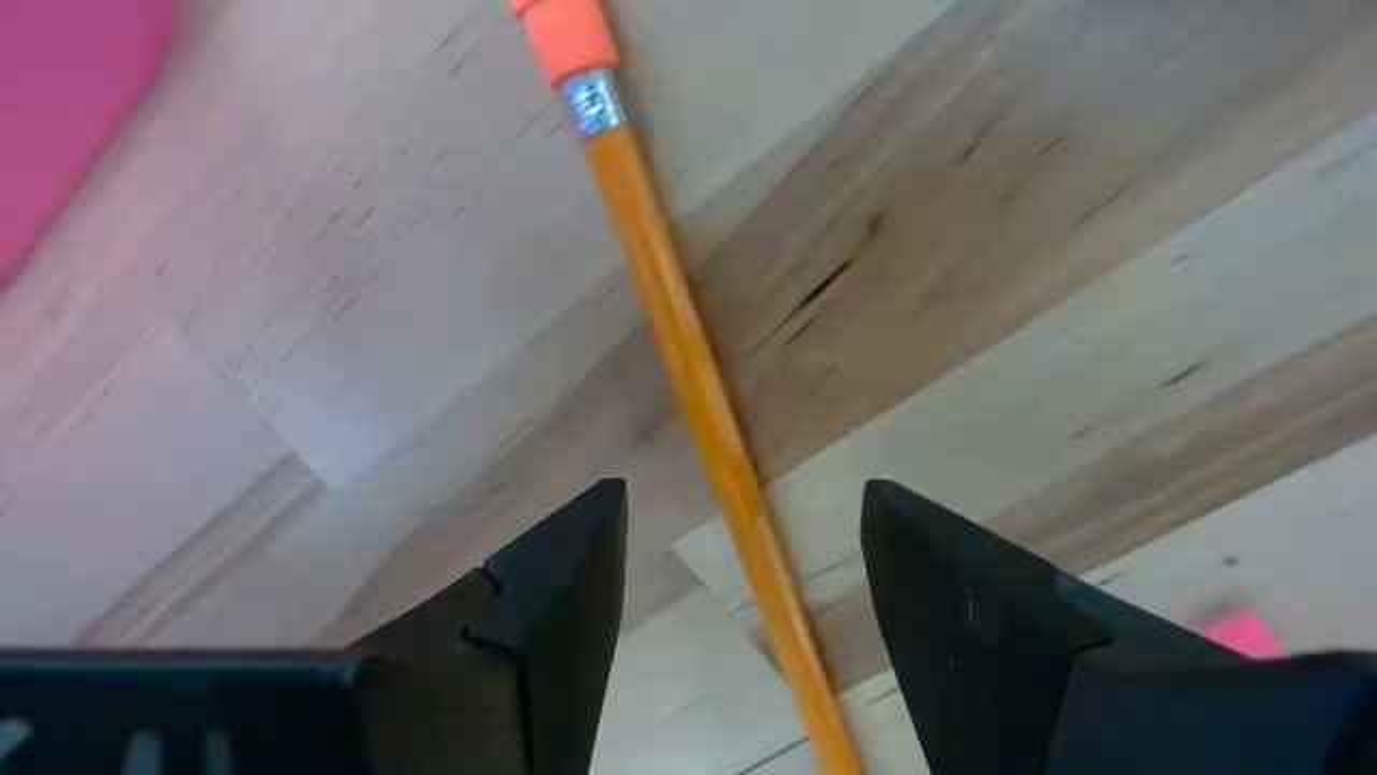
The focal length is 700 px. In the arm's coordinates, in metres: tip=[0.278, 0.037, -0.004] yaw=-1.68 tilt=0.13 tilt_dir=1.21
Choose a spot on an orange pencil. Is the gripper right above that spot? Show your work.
Orange pencil: at (691, 364)
Where the gripper would land: (760, 488)
Gap right in the image ≈ -0.011 m
Gap up in the image ≈ 0.022 m
Image right, in the arm's axes = (cos(yaw), sin(yaw)) = (cos(-1.68), sin(-1.68)) = (-0.109, -0.994)
Image up, in the arm's axes = (-sin(yaw), cos(yaw)) = (0.994, -0.109)
Move = gap right × image right + gap up × image up = -0.011 × (-0.109, -0.994) + 0.022 × (0.994, -0.109) = (0.023, 0.009) m
New position = tip + move = (0.278, 0.037) + (0.023, 0.009) = (0.301, 0.046) m
Length of the move = √(0.023² + 0.009²) = 0.025 m
Lined up (within 0.02 m)? 0.025 ≥ 0.02, so no
